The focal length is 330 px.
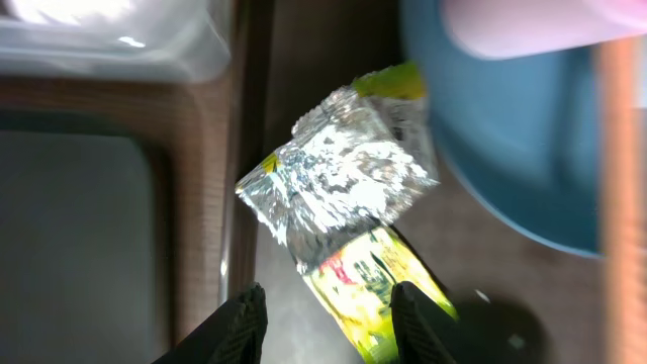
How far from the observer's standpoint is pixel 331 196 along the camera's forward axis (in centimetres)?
15.1

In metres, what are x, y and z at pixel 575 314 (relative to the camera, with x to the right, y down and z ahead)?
(0.152, 0.080, 0.197)

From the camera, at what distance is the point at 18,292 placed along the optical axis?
0.16 m

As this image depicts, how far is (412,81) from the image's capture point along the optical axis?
13.3cm

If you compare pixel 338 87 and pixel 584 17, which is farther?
pixel 338 87

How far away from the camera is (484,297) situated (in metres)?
0.19

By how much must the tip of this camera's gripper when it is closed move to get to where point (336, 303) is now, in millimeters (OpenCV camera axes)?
(6, 30, 76)

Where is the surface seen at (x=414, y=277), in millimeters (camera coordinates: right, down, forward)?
(48, 51, 177)

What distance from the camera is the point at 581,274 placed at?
0.19 metres

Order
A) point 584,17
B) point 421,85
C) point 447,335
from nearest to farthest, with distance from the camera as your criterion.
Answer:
point 447,335 < point 584,17 < point 421,85

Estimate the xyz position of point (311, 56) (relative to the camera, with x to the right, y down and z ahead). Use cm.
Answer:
(-0.7, -6.2, 16.2)

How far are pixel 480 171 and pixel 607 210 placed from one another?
51 millimetres

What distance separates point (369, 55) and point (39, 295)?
205 mm

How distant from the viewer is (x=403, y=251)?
17.3cm

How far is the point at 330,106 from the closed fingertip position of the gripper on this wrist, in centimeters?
7.7

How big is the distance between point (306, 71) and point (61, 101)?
117 millimetres

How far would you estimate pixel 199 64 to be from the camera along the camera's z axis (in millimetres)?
147

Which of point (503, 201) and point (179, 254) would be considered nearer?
point (503, 201)

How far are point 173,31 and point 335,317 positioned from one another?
0.16 meters

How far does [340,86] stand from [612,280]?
0.472 feet

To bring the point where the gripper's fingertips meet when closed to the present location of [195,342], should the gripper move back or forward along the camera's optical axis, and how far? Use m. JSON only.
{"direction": "back", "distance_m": 0.034}

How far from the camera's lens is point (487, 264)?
7.36 inches

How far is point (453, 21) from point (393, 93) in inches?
2.05

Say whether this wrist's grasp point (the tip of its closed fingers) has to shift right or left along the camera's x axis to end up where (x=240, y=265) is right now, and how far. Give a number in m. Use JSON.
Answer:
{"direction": "left", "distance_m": 0.043}

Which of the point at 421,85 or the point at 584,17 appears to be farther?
the point at 421,85

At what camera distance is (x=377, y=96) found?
0.13m

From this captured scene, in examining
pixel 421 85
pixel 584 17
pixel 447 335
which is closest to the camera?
pixel 447 335
